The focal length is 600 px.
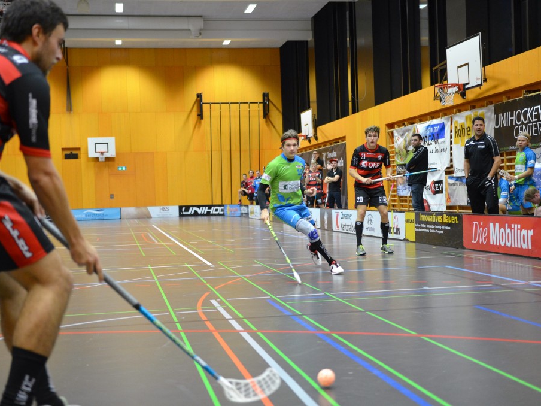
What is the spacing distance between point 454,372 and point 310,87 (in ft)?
81.7

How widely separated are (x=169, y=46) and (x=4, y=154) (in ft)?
31.2

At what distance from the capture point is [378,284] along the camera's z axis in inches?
255

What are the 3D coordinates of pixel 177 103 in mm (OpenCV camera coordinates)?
(-4744, -5081, 30788)

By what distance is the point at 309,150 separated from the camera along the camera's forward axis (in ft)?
88.3

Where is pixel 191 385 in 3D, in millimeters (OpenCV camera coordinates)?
(-415, 954, 3158)

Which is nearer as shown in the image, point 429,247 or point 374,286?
point 374,286

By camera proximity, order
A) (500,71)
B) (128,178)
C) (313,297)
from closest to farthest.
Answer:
(313,297)
(500,71)
(128,178)

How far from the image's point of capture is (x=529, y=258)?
8357 millimetres

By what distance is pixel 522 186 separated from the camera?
10.4m

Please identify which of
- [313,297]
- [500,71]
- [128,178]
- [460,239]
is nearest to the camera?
[313,297]

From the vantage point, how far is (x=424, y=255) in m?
9.18

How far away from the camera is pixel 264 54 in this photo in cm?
3151

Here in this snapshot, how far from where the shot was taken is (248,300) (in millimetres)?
5664

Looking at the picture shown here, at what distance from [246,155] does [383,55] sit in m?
13.8

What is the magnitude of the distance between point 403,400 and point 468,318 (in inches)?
78.5

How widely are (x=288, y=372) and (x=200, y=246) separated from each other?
8895mm

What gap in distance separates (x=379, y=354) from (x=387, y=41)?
52.9 feet

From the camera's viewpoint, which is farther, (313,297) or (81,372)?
(313,297)

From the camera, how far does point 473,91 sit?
44.1ft

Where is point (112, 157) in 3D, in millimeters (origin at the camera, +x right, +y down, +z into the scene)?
(-7922, -2262, 30270)

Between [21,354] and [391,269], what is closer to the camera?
[21,354]

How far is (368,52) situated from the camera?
20.1 m
